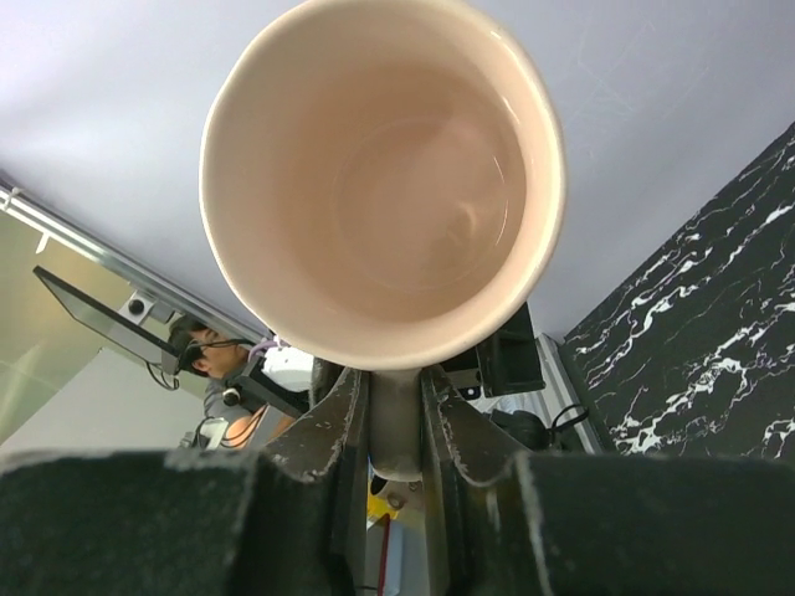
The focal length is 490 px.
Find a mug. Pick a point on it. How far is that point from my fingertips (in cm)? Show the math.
Where the fingertips would meet: at (396, 366), depth: about 14.9 cm
Mug: at (381, 152), depth: about 14.5 cm
Ahead = object depth - fingertip depth = 14.5 - 14.9 = -0.4 cm
Right of the fingertips: about -0.4 cm
Down from the fingertips: about -6.4 cm
Total distance = sqrt(ahead^2 + right^2 + down^2) = sqrt((-0.4)^2 + (-0.4)^2 + (-6.4)^2) = 6.4 cm
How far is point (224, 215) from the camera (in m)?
0.115
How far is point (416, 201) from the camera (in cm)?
14.7
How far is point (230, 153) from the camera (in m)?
0.115
